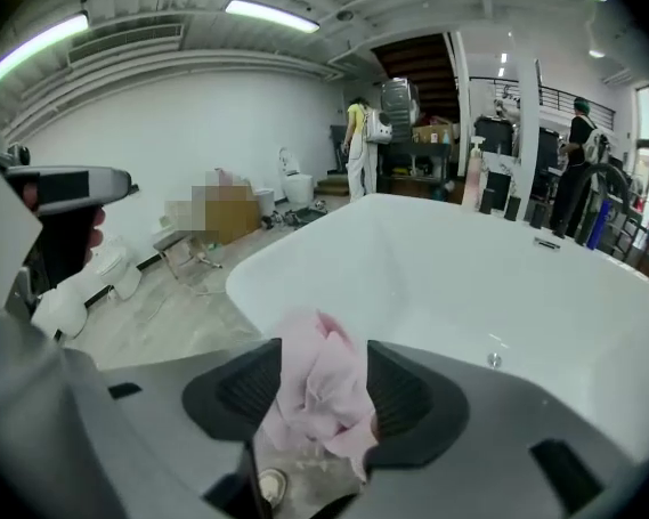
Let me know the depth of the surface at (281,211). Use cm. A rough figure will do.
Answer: 284 centimeters
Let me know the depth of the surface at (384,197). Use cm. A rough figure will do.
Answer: 71 centimeters
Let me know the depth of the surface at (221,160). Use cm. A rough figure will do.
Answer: 220 centimeters
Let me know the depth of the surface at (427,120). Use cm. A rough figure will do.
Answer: 202 centimeters
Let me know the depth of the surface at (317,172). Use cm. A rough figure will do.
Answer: 366 centimeters
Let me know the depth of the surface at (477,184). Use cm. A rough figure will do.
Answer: 43 centimeters
